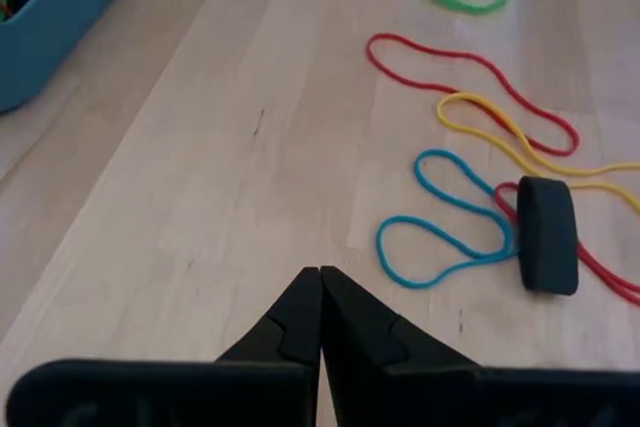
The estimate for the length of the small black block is 5.7 centimetres.
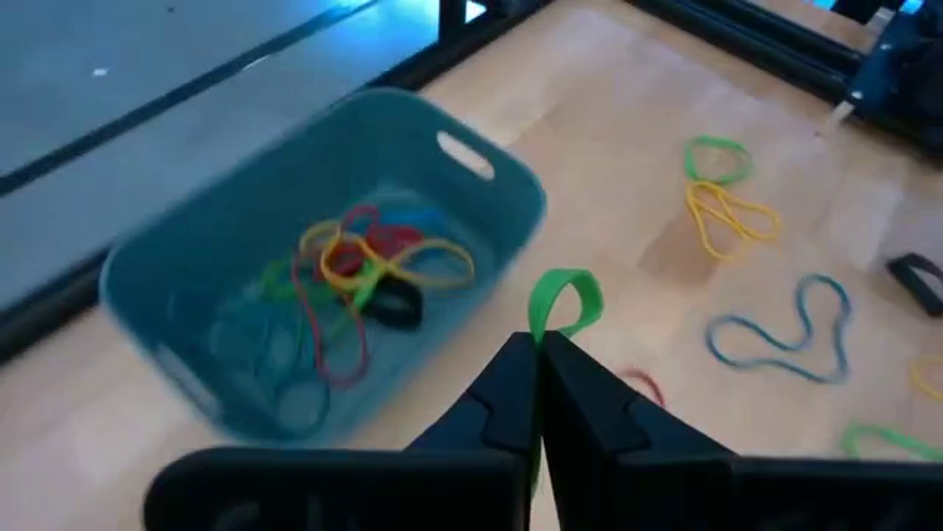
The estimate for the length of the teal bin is 20.7 centimetres.
